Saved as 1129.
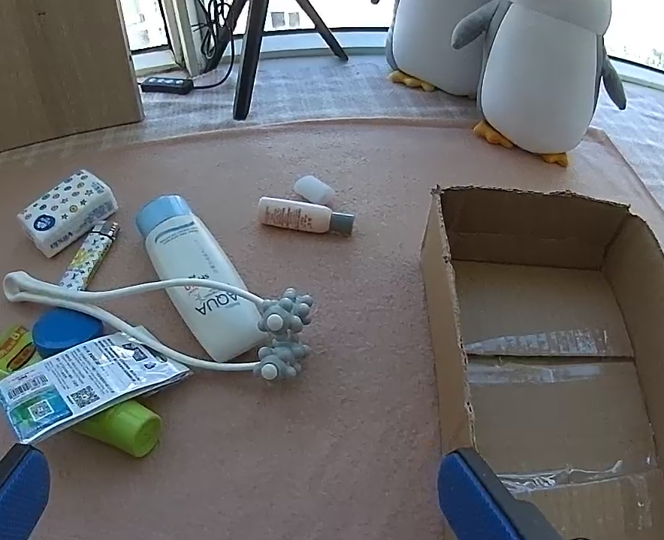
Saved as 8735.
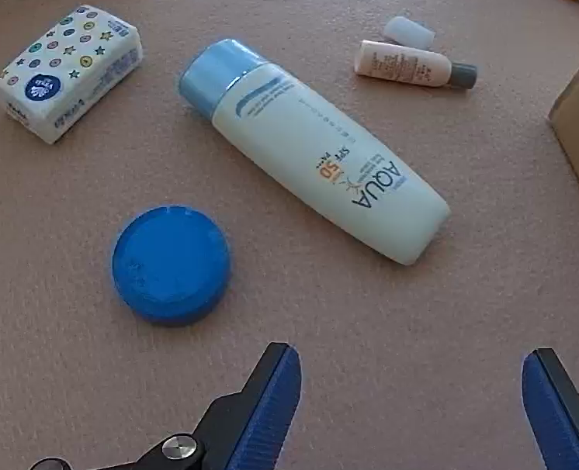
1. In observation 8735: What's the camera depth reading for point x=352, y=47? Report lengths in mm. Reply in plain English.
The distance between the camera and point x=352, y=47 comes out to 280 mm.
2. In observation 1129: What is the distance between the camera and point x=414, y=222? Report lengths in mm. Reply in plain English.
The distance between the lens and point x=414, y=222 is 363 mm.
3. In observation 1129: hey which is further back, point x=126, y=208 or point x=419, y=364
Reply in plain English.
Between point x=126, y=208 and point x=419, y=364, the one lying at greater depth is point x=126, y=208.
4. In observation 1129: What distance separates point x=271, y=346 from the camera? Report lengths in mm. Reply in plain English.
By my estimate, point x=271, y=346 is 270 mm from the camera.
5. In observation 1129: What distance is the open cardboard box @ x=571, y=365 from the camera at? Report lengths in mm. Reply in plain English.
The range from the camera to the open cardboard box @ x=571, y=365 is 276 mm.
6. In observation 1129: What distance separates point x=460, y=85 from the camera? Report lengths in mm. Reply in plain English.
The distance between the camera and point x=460, y=85 comes out to 497 mm.
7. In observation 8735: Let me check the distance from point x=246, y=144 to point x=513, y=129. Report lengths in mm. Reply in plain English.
Between point x=246, y=144 and point x=513, y=129, the distance is 159 mm.
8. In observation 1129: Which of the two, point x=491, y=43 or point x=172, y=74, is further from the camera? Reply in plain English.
Of the pair point x=491, y=43 and point x=172, y=74, the one farther out is point x=172, y=74.
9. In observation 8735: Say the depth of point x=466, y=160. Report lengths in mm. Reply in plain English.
Point x=466, y=160 appears at a camera distance of 243 mm.
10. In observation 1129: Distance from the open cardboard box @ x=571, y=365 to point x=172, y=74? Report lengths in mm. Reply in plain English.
The distance of point x=172, y=74 from the open cardboard box @ x=571, y=365 is about 551 mm.
